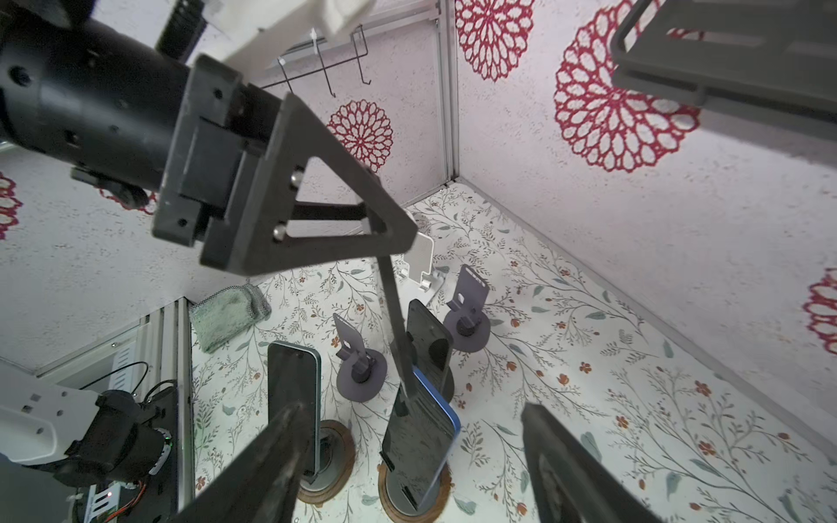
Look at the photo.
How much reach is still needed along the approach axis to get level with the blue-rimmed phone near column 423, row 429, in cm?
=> 12.0
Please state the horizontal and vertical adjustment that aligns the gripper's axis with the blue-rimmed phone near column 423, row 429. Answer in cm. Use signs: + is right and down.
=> 0.6, 17.8
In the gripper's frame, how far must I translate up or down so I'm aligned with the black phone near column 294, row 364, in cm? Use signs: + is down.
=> 16.5
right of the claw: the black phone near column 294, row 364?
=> Nope.
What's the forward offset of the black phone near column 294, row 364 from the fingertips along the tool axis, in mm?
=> 185
